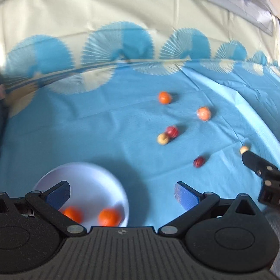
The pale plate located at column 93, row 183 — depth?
about 29.9 cm
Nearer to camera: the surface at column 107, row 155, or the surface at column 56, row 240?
the surface at column 56, row 240
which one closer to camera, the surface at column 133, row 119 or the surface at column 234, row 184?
the surface at column 234, row 184
